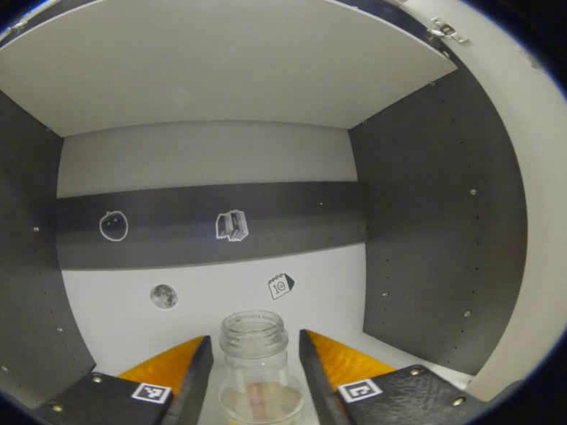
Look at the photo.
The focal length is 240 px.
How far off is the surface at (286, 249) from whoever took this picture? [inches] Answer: 13.3 in.
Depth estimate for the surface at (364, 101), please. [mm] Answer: 285 mm.
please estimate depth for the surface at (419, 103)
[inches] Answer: 9.5 in.
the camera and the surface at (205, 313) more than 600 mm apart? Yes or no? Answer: No.
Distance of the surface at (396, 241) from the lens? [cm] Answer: 31.9 cm.
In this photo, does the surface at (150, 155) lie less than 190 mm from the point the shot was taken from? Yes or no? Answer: No.
